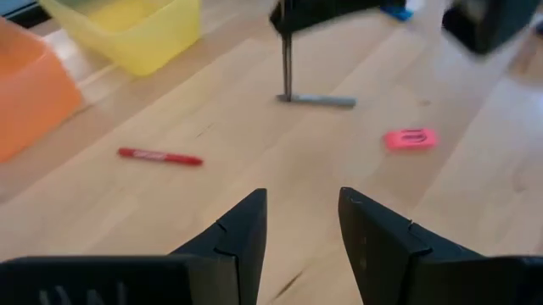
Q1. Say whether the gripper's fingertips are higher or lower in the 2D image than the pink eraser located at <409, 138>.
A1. lower

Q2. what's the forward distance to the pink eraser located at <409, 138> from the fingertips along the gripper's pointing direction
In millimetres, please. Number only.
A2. 181

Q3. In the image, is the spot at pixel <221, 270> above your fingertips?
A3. no

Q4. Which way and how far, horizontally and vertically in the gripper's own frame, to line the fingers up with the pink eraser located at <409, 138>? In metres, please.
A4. 0.131 to the right; 0.026 down

